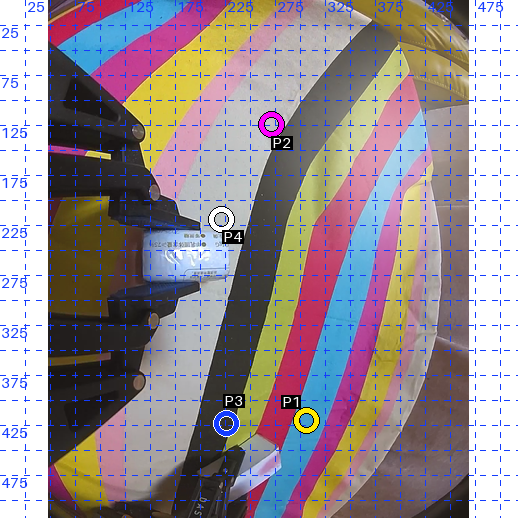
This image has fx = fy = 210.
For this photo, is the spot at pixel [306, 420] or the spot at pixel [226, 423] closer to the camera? the spot at pixel [226, 423]
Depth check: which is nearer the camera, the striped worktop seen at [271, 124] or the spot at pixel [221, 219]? the spot at pixel [221, 219]
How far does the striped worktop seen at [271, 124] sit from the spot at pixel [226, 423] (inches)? 11.3 inches
